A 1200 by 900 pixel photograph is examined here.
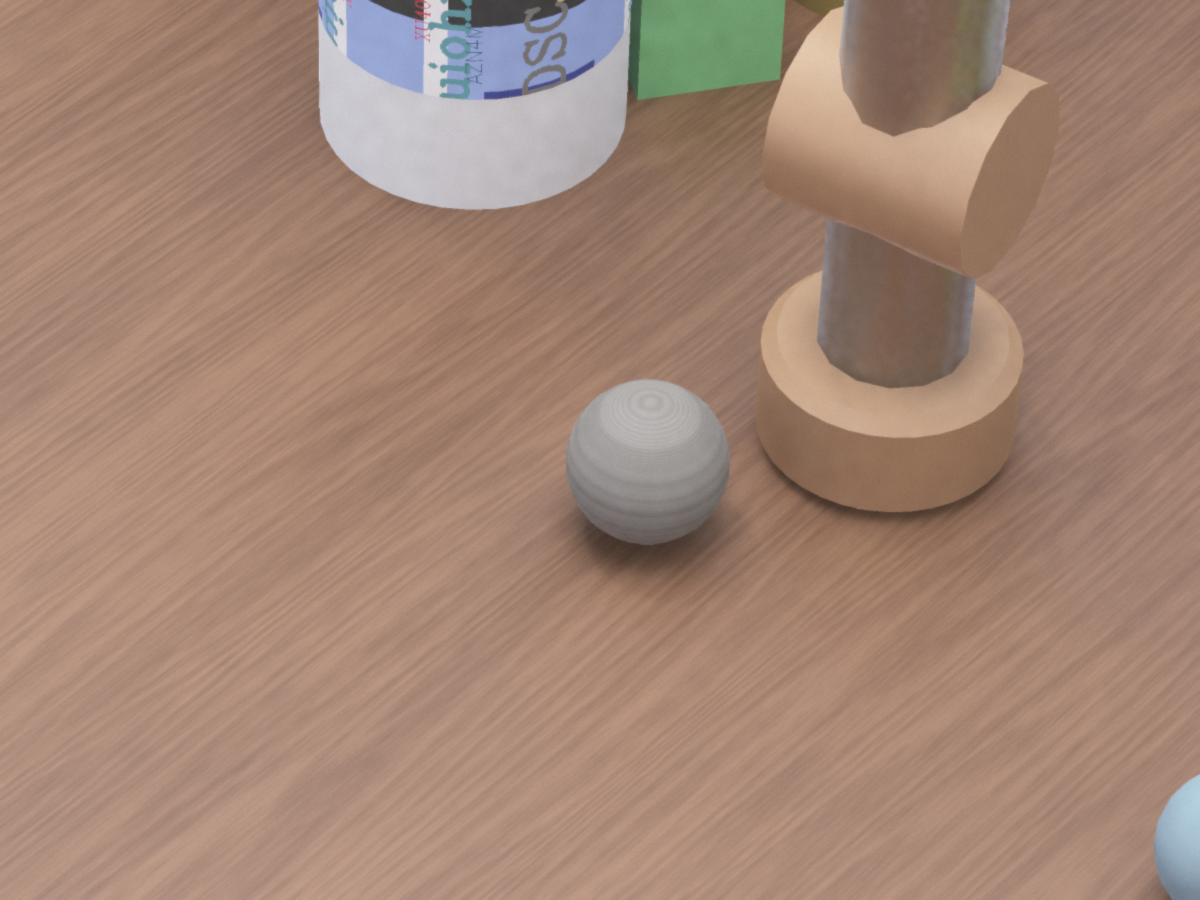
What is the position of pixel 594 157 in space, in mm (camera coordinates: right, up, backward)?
(-2, 83, -1422)

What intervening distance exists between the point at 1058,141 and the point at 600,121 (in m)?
0.134

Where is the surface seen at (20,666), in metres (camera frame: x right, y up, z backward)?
(-0.147, -0.055, -1.280)

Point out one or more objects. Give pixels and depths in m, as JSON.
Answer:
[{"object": "ball", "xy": [647, 461], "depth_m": 1.289}]

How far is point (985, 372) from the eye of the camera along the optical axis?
4.326ft

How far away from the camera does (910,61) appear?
1240 millimetres

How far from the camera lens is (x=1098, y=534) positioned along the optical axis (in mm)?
1326

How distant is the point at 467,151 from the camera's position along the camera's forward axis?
4.587ft

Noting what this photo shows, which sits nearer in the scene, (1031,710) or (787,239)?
(1031,710)

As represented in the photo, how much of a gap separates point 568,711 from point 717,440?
0.083 m

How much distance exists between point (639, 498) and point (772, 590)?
4.5 cm

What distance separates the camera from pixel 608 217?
141.2 centimetres

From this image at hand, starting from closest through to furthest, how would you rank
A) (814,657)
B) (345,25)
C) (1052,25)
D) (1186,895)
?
(1186,895), (814,657), (345,25), (1052,25)

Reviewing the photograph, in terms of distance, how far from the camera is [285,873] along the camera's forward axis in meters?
1.232

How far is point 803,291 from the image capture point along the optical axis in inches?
52.74

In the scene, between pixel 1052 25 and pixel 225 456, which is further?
pixel 1052 25

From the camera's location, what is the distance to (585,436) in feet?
4.258

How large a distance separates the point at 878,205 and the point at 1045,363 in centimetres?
12.8
